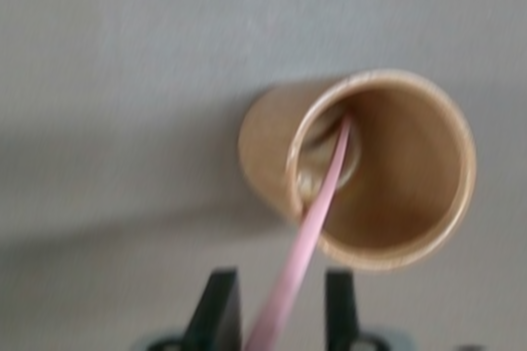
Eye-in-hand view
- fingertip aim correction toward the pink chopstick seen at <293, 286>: right: 0.1 inches, up: 0.2 inches
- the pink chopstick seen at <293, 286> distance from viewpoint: 6.4 inches
